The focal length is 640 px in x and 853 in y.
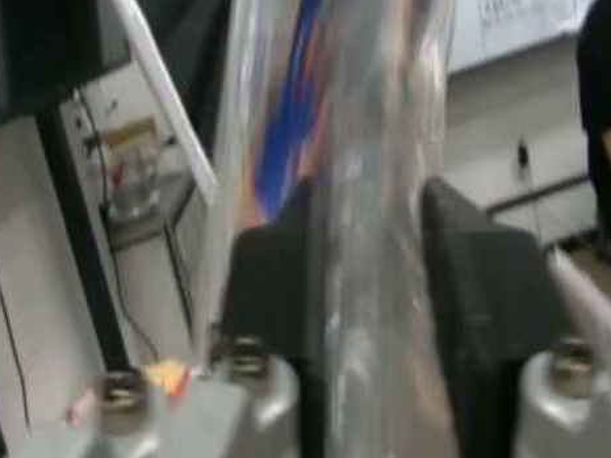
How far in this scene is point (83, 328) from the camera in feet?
4.35

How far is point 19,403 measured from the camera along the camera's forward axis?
3.477ft

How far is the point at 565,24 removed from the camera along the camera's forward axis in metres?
2.48

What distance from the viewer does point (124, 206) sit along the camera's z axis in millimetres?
1815

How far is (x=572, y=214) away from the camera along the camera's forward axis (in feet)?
9.52

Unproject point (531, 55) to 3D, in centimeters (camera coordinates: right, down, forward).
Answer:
(97.8, -56.0, 270.5)

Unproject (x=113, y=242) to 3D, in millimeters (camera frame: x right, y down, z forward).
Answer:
(-506, 26, 1714)

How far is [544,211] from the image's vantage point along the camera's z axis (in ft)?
9.49

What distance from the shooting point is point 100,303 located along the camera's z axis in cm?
138.3

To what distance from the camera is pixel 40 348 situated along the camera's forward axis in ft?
3.78

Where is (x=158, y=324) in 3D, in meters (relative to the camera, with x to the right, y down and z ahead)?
(-0.410, 0.202, 1.818)

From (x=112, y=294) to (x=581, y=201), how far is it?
2.21 metres

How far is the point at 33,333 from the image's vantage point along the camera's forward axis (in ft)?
3.74
